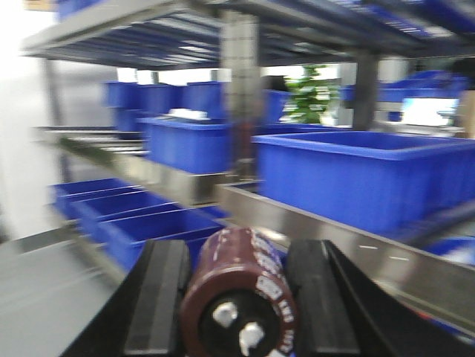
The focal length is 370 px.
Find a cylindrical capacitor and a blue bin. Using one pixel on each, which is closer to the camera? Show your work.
Cylindrical capacitor: at (239, 294), depth ≈ 9.8 cm
Blue bin: at (356, 175), depth ≈ 70.2 cm
Depths: 9.8 < 70.2
Closer: cylindrical capacitor
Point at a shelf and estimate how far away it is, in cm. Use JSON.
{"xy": [312, 223], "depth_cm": 77.2}
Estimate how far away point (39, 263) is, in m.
2.60
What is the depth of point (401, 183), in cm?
68.9
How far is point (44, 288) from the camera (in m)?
2.29
